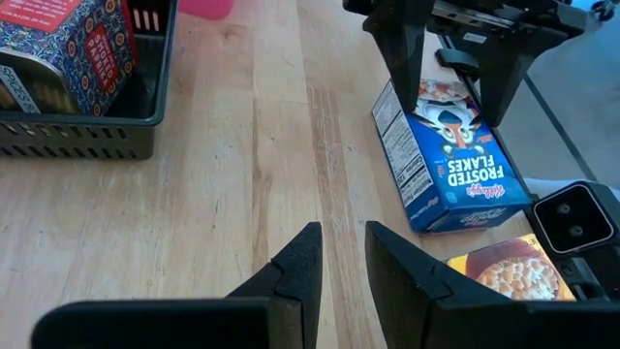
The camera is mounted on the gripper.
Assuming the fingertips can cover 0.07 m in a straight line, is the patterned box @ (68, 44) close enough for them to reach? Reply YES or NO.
NO

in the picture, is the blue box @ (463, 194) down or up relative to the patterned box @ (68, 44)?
down

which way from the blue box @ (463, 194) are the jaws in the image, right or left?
left

